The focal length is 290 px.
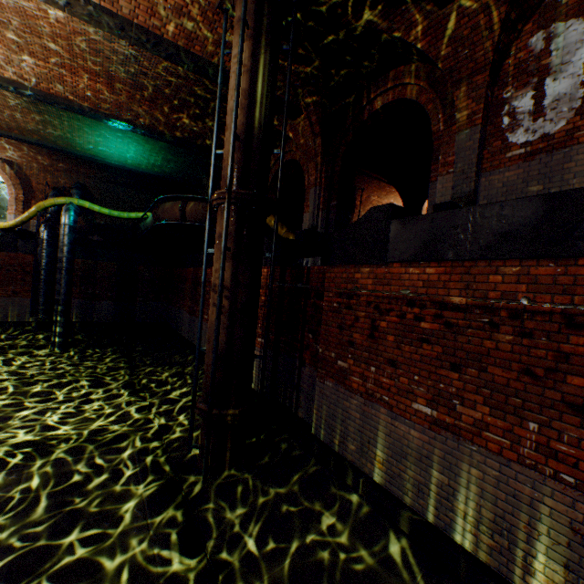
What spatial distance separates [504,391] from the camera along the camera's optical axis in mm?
3369

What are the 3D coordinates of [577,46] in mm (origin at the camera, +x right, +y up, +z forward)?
(4635, 3997, 4746)

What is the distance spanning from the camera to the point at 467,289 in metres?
3.77

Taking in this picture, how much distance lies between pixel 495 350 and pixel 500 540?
2.12 m

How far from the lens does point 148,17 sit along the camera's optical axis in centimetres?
654

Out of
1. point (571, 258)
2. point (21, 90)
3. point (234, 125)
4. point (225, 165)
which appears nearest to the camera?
point (571, 258)

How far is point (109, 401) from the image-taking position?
920 centimetres

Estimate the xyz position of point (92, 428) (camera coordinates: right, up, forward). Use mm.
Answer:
(-5084, -3478, 7445)

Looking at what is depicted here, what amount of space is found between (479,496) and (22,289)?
66.7ft

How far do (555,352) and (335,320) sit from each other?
334 centimetres

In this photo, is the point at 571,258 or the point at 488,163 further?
the point at 488,163

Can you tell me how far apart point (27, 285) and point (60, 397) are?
9.70 meters

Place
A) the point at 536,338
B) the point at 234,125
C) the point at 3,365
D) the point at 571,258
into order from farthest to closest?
the point at 3,365, the point at 234,125, the point at 536,338, the point at 571,258

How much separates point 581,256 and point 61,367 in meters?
15.8

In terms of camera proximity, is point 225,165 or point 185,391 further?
point 185,391

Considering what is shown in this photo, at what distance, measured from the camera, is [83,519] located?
4836 millimetres

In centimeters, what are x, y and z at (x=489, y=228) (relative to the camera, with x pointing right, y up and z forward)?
(240, 77, 354)

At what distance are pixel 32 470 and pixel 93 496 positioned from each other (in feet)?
5.18

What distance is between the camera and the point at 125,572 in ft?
13.1

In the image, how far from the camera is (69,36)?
7586 mm

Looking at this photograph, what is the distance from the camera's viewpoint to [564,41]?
488 cm

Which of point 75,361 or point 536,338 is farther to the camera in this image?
point 75,361

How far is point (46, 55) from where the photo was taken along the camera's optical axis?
27.3 feet
